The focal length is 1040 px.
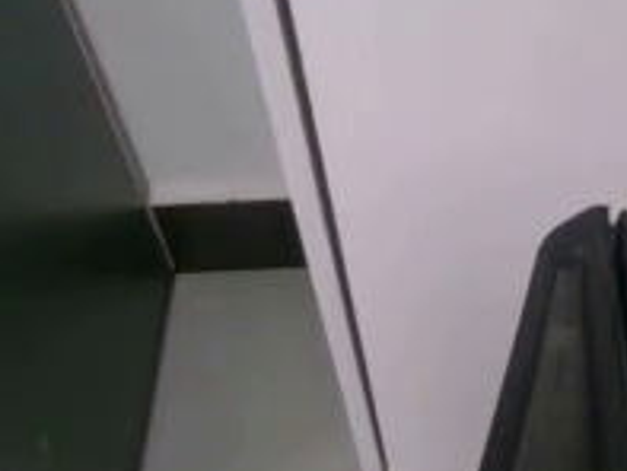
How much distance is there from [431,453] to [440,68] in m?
0.235

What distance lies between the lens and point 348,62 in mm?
326

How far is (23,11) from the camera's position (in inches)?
23.89

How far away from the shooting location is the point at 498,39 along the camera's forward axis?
0.317 meters

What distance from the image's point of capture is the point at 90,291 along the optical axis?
2.161ft

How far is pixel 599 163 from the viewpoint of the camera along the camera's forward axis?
35.2 cm

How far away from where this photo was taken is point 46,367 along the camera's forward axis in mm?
592

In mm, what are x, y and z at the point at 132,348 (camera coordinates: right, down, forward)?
(-115, 76, 724)

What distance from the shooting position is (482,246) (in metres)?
0.386

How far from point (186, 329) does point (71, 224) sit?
0.159 m

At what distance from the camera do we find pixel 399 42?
32.0 cm

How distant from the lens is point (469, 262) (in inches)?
15.50

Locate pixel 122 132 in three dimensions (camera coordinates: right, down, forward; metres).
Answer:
(-0.122, -0.068, 0.742)

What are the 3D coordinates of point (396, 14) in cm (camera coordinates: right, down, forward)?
(2.5, -6.5, 31.2)
